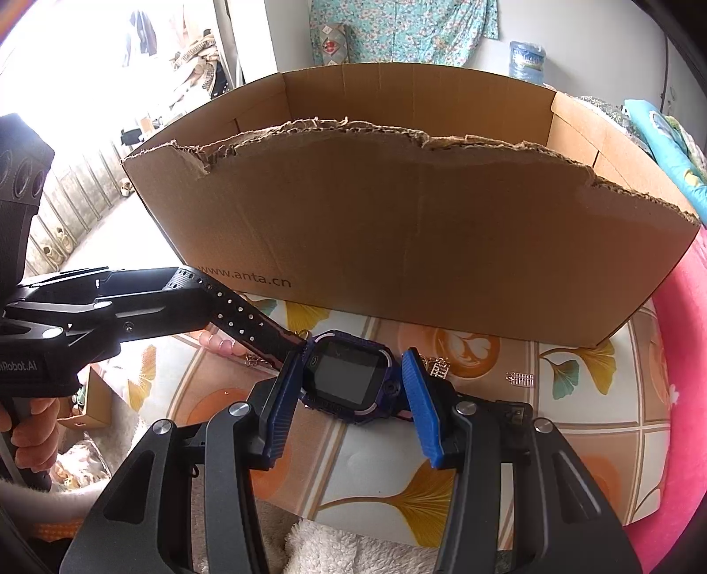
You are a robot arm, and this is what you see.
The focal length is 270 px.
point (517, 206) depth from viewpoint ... 0.078 m.
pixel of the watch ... (349, 382)
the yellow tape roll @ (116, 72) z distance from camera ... Not in view.
